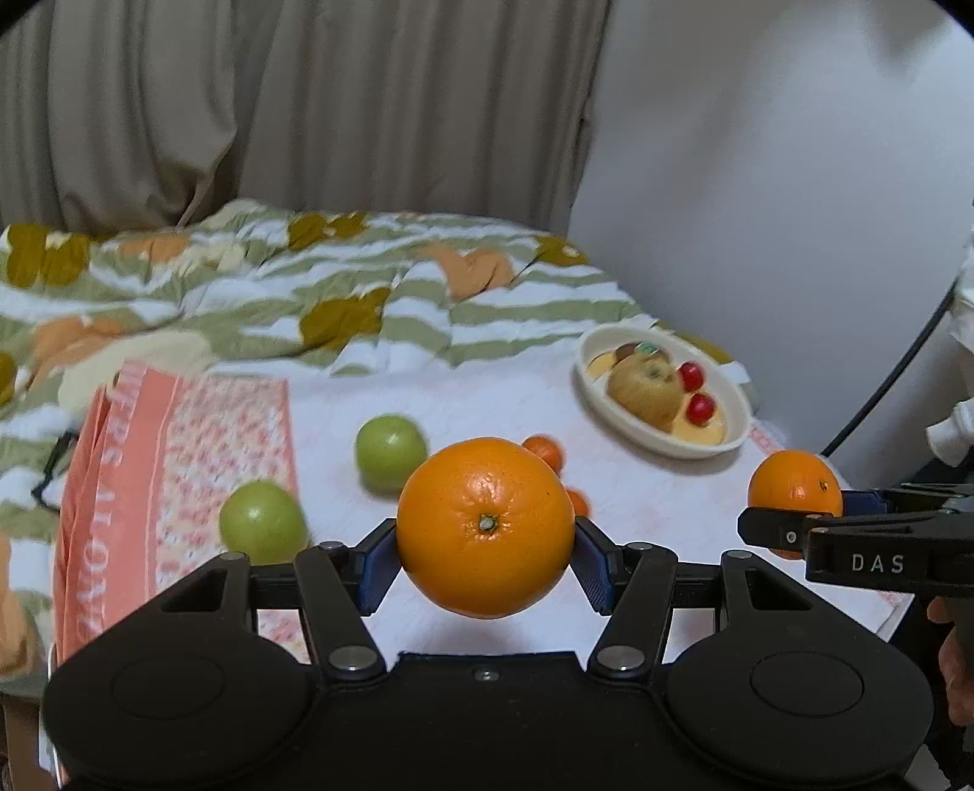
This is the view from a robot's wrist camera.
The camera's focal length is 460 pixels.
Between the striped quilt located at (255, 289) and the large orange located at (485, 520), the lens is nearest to the large orange.
